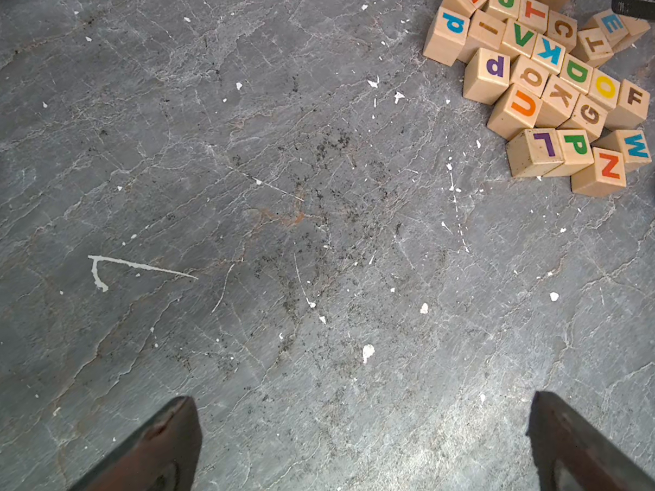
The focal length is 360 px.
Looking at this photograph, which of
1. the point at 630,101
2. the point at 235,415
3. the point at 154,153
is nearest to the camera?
the point at 235,415

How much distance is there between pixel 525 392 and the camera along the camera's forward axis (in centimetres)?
26.9

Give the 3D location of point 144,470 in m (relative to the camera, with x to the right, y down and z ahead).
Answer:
(-0.037, 0.043, 0.084)

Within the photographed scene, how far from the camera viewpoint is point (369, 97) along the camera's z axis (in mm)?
302

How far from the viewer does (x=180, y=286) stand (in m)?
0.26

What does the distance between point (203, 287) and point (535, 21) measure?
0.35 metres

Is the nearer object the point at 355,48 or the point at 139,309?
the point at 139,309

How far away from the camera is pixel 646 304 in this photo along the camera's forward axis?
11.52 inches

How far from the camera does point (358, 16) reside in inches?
12.44

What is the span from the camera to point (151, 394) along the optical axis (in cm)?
24.7

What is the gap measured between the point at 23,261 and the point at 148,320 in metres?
0.09

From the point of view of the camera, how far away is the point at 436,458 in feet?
0.84

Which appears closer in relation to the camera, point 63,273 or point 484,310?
point 63,273

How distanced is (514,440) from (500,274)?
11.2 cm

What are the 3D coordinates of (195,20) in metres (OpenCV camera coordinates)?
(-0.107, -0.174, 0.298)

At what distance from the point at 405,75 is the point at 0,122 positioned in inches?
11.91

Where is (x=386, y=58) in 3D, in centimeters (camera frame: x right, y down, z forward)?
(5.3, -15.7, 31.1)

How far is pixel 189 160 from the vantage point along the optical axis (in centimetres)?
27.6

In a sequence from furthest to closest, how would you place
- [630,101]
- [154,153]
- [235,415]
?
[630,101] > [154,153] > [235,415]

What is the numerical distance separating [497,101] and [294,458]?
30.9 cm

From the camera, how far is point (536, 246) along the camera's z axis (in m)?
0.29

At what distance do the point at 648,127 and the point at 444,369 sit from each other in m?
0.31
